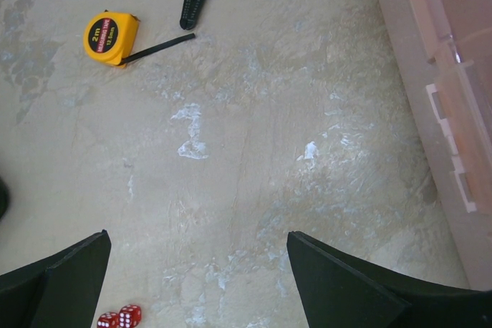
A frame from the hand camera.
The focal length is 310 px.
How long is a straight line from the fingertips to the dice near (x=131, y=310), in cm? Close to 22.4 centimeters.
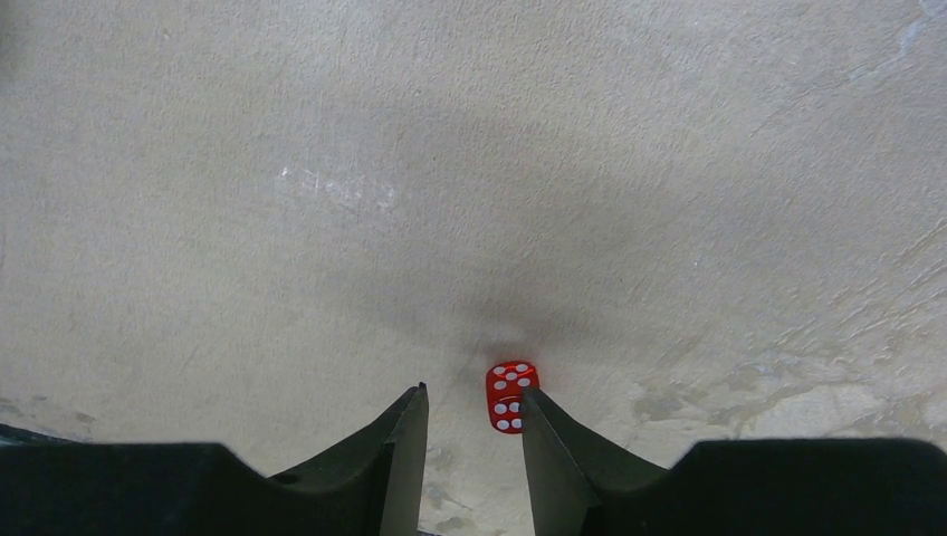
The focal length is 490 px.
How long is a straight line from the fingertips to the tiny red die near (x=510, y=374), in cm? Close to 2.4 centimeters.
